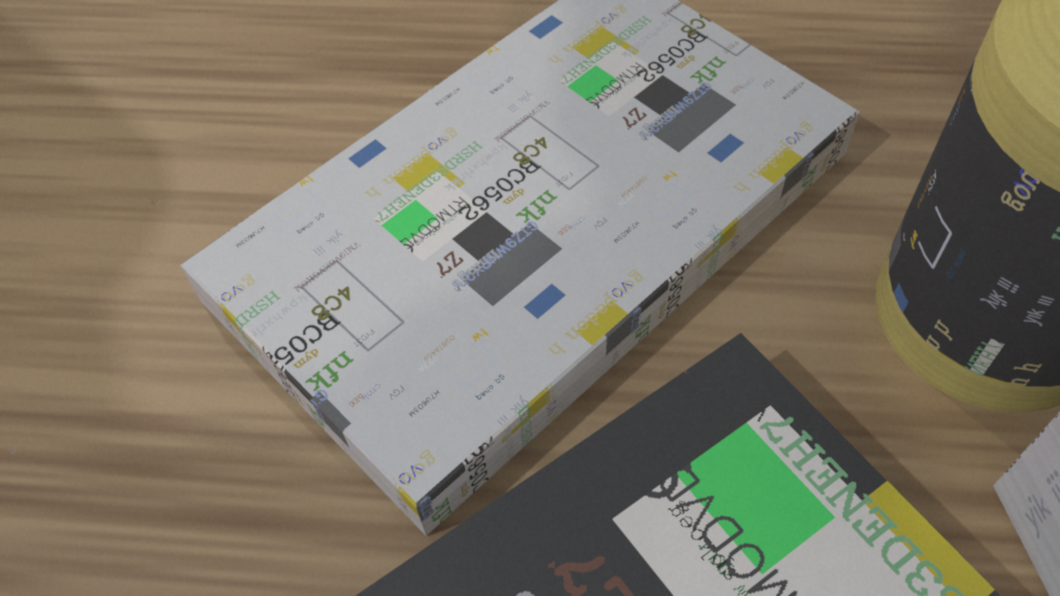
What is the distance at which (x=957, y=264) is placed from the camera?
0.808ft

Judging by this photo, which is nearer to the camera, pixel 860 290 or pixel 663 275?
pixel 663 275

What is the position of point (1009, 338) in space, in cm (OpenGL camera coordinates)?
(11.9, -1.0, -25.0)

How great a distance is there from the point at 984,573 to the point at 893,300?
0.248 ft

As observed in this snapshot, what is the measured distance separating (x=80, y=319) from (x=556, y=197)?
0.148m

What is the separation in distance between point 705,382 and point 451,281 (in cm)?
7.6

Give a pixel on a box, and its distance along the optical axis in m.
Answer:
(516, 235), 0.290 m

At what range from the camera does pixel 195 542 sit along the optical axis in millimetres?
265

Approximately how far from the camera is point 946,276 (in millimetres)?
252

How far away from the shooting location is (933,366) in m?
0.276

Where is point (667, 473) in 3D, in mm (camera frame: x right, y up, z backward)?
(34, -43, -247)

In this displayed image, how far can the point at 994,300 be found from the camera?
0.243 meters

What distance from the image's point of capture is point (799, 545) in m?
0.236

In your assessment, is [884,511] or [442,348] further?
[442,348]

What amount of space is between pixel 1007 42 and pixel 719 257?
10.7 centimetres

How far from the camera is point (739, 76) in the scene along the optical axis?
0.321 m

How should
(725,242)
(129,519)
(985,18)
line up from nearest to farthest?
(129,519)
(725,242)
(985,18)

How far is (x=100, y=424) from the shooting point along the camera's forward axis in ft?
0.935
